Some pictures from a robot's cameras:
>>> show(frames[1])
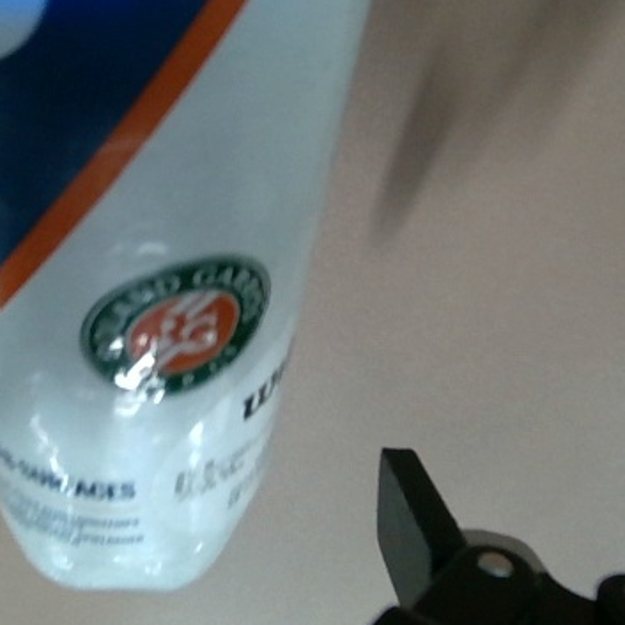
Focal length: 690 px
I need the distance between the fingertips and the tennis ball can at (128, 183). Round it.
About 11 cm.
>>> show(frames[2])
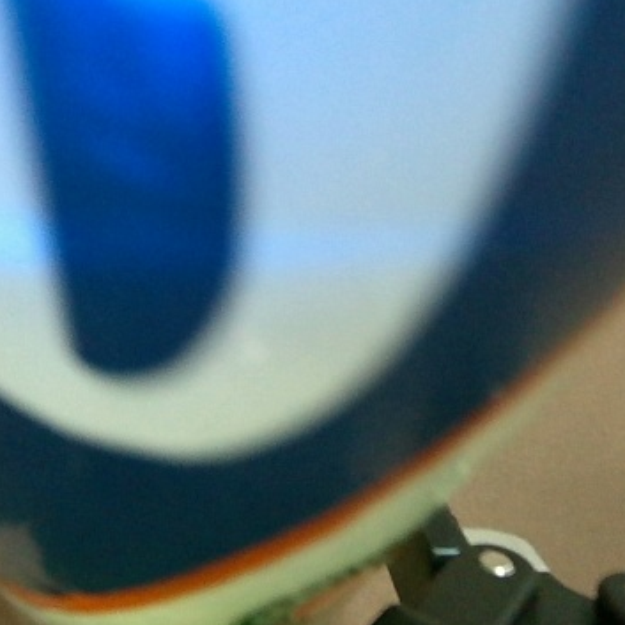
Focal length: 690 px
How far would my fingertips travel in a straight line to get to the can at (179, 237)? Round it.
About 7 cm.
